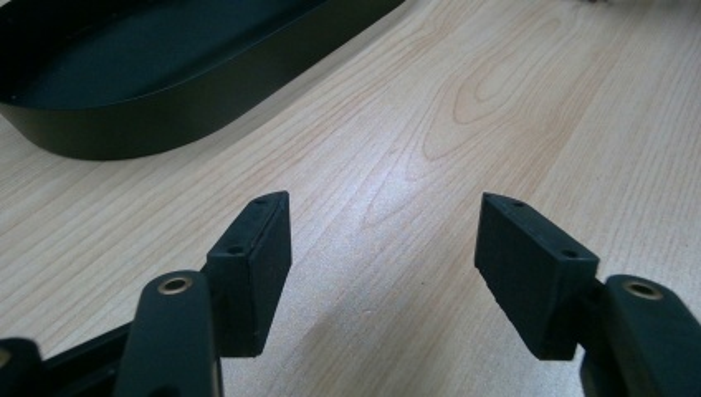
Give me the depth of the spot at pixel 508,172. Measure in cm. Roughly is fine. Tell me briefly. 16 centimeters.
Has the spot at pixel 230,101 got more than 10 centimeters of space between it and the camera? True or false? True.
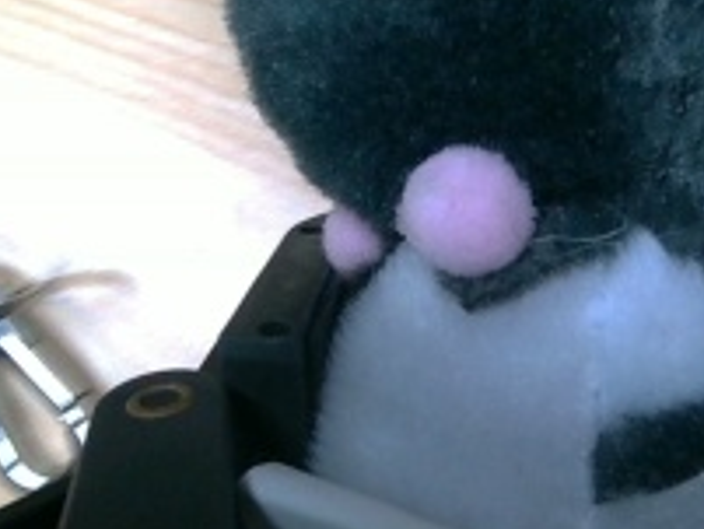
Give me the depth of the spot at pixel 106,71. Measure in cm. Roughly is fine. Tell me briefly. 15 centimeters.
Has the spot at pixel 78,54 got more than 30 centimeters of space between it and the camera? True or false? False.
